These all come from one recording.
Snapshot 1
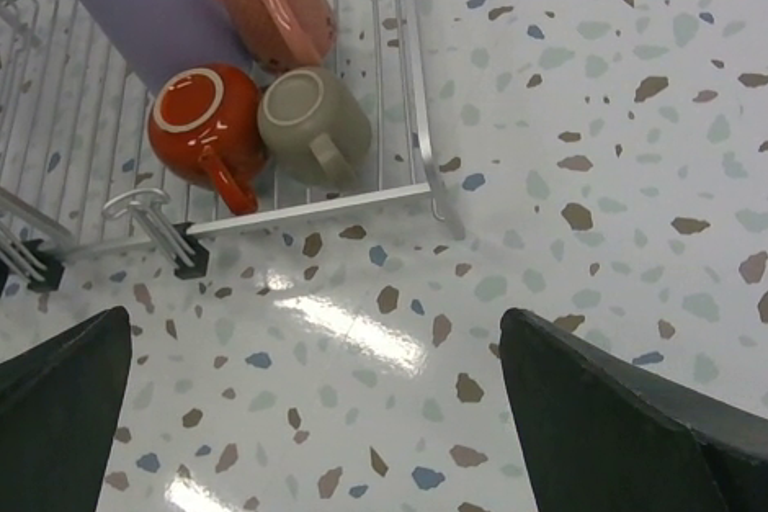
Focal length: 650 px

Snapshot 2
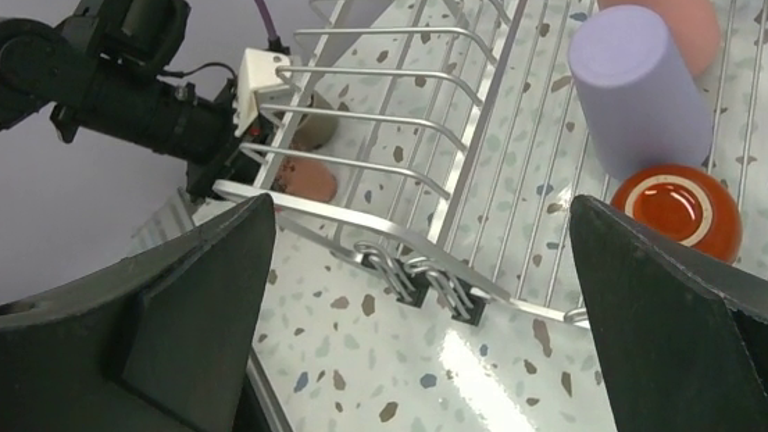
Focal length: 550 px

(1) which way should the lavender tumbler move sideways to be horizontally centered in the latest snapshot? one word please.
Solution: Left
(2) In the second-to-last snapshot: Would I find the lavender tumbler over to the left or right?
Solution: Left
